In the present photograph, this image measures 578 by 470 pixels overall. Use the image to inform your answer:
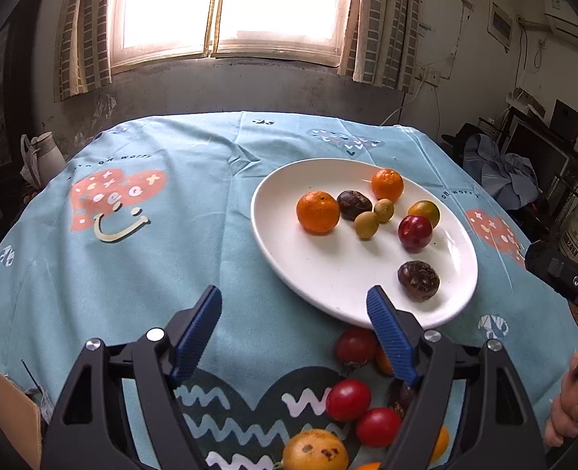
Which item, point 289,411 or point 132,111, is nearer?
point 289,411

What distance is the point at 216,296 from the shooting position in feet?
0.36

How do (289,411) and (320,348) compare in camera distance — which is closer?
(289,411)

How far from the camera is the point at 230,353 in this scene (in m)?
0.15

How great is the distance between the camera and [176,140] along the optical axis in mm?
375

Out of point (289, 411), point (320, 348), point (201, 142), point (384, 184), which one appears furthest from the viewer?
point (201, 142)

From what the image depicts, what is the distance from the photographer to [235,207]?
0.850 ft

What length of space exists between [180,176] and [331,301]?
238 millimetres

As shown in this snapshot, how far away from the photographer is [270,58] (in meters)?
0.76

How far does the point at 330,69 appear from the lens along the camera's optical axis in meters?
0.82

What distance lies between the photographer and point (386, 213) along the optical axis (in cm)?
25.6

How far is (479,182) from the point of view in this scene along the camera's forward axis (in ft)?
2.49

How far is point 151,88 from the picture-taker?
2.447 ft

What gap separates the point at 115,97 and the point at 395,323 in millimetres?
1229

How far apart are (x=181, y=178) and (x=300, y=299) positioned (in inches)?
8.35

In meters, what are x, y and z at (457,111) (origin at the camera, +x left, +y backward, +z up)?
(-0.956, -0.943, 0.691)

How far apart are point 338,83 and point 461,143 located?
0.65m

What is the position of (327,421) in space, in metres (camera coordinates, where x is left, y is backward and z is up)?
(-0.025, -0.120, -0.126)

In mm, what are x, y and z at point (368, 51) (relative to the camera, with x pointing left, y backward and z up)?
(-278, -608, 641)

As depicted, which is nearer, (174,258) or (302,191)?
(174,258)

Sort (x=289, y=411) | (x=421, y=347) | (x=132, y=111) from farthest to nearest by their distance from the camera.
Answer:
(x=132, y=111) > (x=289, y=411) > (x=421, y=347)

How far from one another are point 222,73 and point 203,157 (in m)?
0.73

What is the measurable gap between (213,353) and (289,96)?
1.01 meters
